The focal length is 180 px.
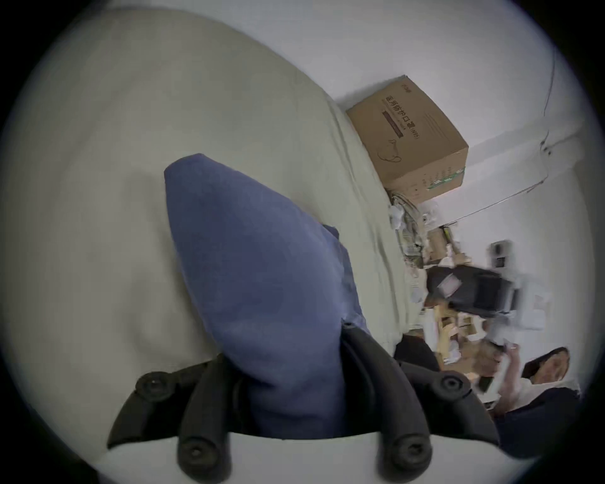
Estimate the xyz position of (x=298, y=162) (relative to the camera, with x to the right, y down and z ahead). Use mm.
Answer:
(-6, -124, 257)

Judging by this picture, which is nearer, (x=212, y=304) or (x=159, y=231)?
(x=212, y=304)

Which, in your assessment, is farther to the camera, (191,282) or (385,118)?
(385,118)

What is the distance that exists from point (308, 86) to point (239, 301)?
0.788m

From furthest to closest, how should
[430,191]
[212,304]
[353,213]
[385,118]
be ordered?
[430,191], [385,118], [353,213], [212,304]

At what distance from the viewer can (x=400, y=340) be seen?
1.174ft

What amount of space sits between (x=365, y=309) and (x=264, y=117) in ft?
1.118

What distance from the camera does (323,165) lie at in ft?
1.045

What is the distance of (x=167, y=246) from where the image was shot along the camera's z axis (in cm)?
9.9

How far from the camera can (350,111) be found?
35.89 inches

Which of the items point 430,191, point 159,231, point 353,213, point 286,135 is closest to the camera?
point 159,231

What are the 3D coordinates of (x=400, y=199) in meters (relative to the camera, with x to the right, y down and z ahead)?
(0.466, -0.204, 0.757)

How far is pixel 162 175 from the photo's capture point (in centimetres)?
10.5

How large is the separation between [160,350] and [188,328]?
0.025 m

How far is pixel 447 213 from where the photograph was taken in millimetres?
2140

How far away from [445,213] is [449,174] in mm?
1936

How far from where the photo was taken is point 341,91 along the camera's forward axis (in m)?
0.779

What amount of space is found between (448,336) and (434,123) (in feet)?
5.368

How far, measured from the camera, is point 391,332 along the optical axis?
323mm

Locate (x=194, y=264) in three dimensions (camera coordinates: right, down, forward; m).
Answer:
(-0.049, 0.010, 0.071)

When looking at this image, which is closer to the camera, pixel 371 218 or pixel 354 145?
pixel 371 218

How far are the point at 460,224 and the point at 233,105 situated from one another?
12.051ft

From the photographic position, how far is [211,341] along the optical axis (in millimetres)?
100
